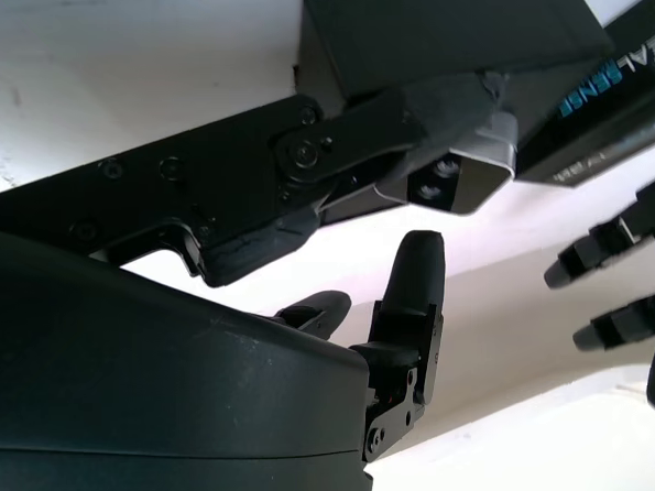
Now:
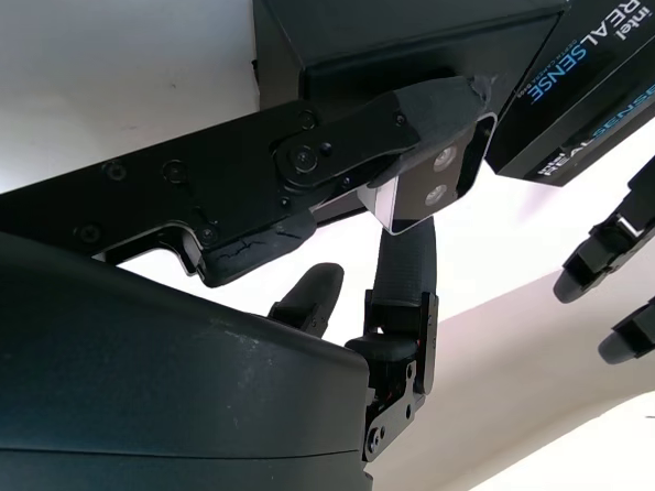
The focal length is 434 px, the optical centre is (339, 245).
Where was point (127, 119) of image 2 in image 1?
[165, 111]
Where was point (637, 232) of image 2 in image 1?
[634, 238]
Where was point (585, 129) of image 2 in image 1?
[606, 144]
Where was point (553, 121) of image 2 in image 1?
[576, 138]
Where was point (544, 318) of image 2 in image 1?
[533, 287]
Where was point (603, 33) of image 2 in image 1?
[643, 61]
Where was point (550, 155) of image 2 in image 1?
[569, 165]
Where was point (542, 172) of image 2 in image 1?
[558, 178]
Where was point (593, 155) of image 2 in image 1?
[609, 166]
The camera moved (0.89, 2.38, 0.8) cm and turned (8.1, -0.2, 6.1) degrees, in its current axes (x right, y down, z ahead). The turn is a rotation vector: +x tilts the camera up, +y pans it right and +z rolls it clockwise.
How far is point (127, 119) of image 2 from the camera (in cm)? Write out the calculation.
In image 1: (165, 111)
Lens distortion: small
Without the rotation = (165, 111) rotated by (-8.1, 0.2, -6.1) degrees = (162, 194)
Parallax in y = 194 − 119 = 75 px
Pixels from centre = 194 − 245 = -51 px
Depth = (focal length × move down − pixels from centre × move ahead) / parallax = (434 × 2.38 − (-51) × 0.8) / 75 = (1032.92 − (-40.8)) / 75 = 1073.72 / 75 = 14.3 cm
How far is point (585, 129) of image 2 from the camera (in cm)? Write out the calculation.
In image 1: (606, 144)
Lens distortion: small
Without the rotation = (606, 144) rotated by (-8.1, 0.2, -6.1) degrees = (592, 180)
Parallax in y = 180 − 129 = 51 px
Pixels from centre = 180 − 245 = -65 px
Depth = (focal length × move down − pixels from centre × move ahead) / parallax = (434 × 2.38 − (-65) × 0.8) / 51 = (1032.92 − (-52)) / 51 = 1084.92 / 51 = 21.3 cm
